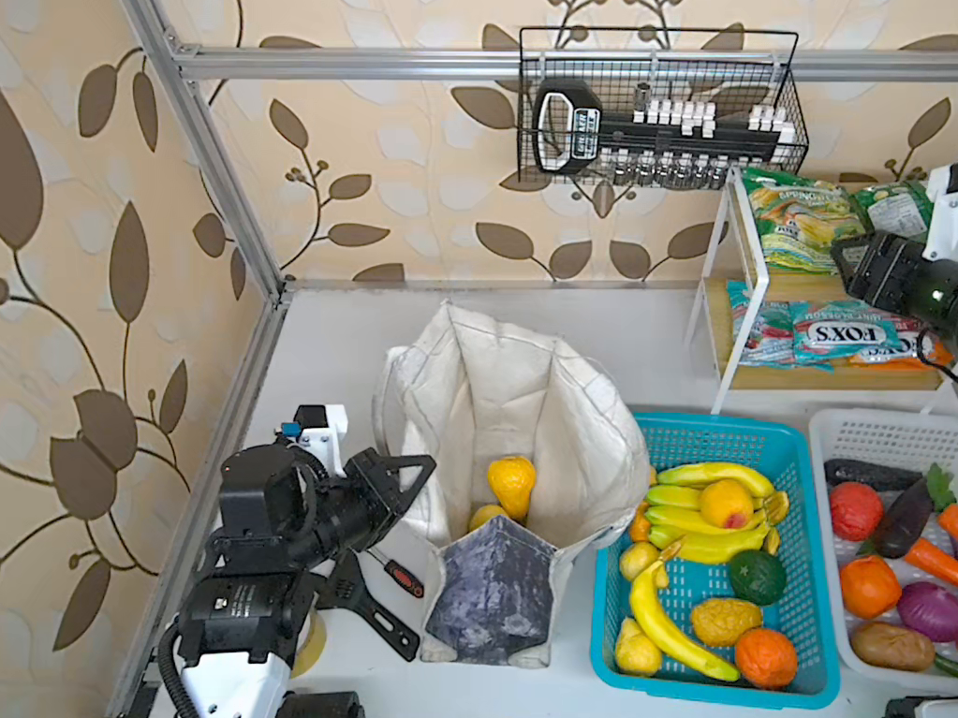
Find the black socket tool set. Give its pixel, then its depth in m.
(664, 144), 0.848 m
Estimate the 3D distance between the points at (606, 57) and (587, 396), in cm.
46.9
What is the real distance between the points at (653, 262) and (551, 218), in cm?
20.8
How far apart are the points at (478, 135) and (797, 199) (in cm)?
48.2
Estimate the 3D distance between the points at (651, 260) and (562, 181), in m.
0.22
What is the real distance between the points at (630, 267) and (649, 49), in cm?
40.5
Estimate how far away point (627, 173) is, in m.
0.90
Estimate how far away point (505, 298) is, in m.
1.22
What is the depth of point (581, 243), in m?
1.19
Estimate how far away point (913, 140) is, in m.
1.04
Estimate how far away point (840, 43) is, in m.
0.93
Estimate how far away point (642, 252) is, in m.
1.21
